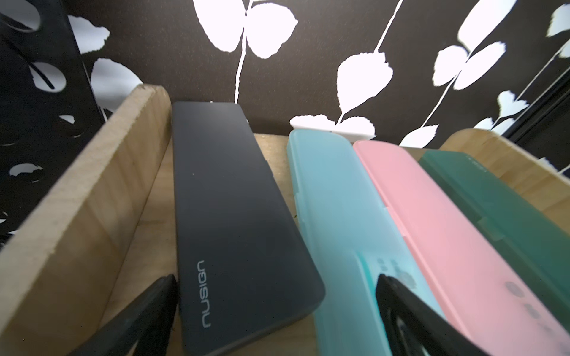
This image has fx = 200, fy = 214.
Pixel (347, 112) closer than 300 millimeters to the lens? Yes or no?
No.
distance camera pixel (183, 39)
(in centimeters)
27.1 centimeters or so.
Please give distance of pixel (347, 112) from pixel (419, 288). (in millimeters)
About 333 millimeters, straight-line.
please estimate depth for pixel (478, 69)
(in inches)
The camera is 15.2 inches from pixel (478, 69).
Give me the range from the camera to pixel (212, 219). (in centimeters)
About 11.4 centimeters from the camera.
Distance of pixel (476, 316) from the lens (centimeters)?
It's 11.4 centimeters away.
